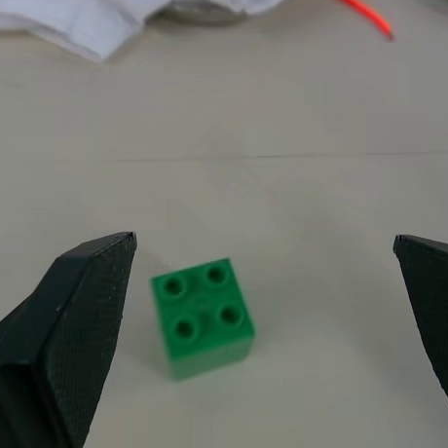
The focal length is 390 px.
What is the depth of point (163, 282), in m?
0.15
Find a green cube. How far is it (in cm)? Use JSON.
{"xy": [200, 316], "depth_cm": 14.2}
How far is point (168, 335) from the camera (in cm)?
13.8
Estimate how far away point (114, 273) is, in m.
0.09
